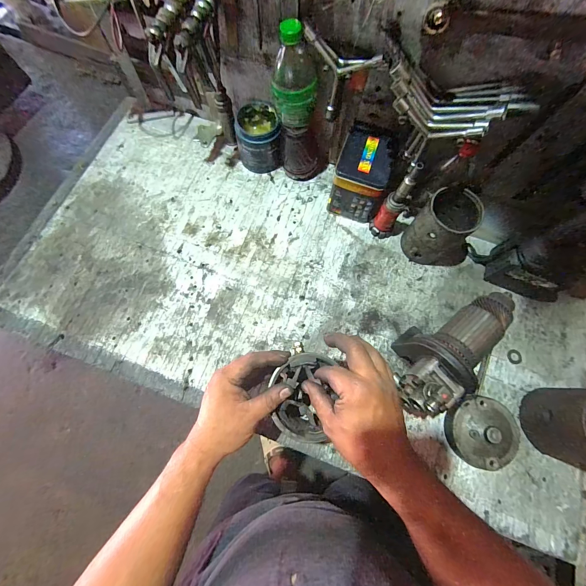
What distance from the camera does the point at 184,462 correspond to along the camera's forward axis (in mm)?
345

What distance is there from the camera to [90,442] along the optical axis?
1246 mm

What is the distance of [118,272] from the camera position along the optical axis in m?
0.583

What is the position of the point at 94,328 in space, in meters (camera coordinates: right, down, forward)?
(-0.368, 0.065, 0.551)

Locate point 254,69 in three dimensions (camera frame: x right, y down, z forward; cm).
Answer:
(-7.1, -41.0, 54.6)

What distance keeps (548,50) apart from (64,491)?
5.997ft

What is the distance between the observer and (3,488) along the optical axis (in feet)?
3.924

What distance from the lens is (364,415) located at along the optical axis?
30.7 cm

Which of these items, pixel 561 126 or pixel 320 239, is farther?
pixel 320 239

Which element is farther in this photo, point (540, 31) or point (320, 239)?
point (320, 239)

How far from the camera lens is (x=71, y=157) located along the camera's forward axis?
2.239 feet

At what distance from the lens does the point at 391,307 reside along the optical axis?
579mm

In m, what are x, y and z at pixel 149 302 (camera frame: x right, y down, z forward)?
(-0.272, 0.019, 0.566)

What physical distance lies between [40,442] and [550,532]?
1.712 metres

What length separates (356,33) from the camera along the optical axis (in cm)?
42.0

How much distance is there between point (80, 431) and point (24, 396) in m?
0.343

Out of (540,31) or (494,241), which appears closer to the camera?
(540,31)

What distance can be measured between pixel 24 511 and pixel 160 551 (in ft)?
4.506

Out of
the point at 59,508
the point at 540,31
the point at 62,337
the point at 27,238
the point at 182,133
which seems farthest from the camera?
the point at 59,508

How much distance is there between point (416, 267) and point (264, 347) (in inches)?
13.57

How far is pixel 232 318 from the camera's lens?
56.1 cm

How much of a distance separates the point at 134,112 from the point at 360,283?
66.1 cm

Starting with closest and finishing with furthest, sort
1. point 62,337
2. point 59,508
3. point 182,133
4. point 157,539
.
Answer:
point 157,539, point 62,337, point 182,133, point 59,508
